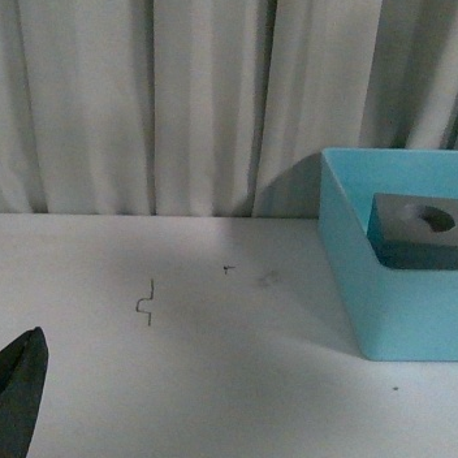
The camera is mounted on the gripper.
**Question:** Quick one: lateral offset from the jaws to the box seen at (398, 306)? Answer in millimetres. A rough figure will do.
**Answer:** 148 millimetres right.

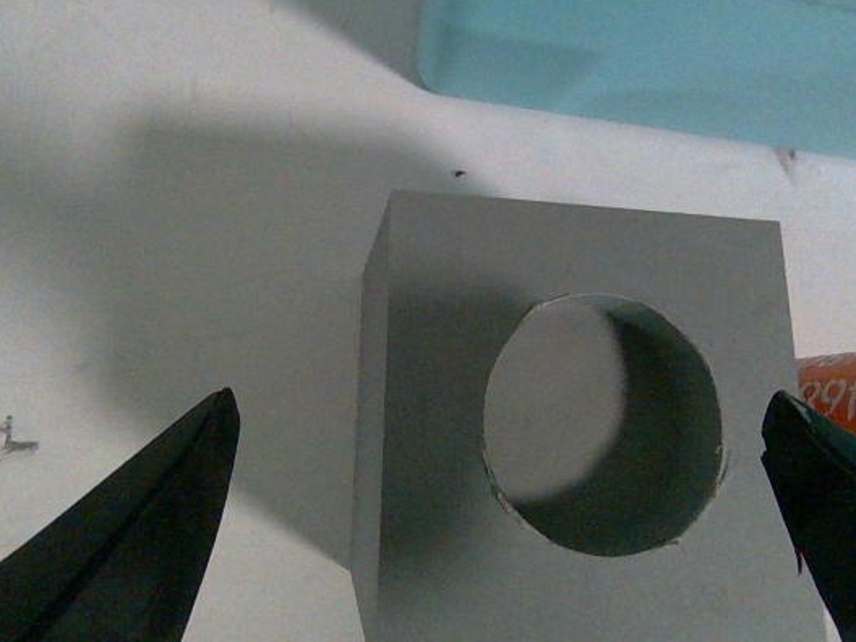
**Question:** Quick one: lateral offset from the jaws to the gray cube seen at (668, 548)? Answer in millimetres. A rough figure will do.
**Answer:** 37 millimetres right.

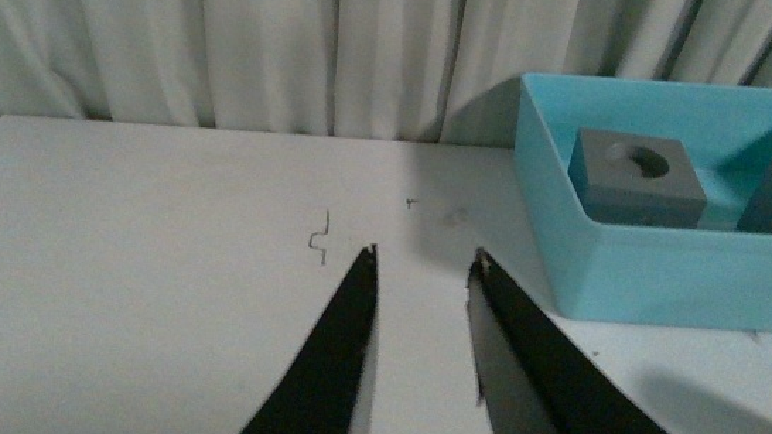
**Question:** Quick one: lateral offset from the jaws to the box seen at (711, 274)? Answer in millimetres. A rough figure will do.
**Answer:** 239 millimetres right.

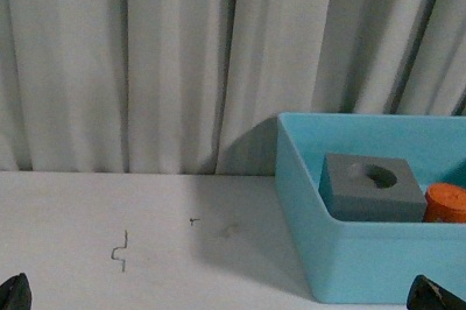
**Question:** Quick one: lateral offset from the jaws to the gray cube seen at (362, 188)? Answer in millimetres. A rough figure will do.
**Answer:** 192 millimetres right.

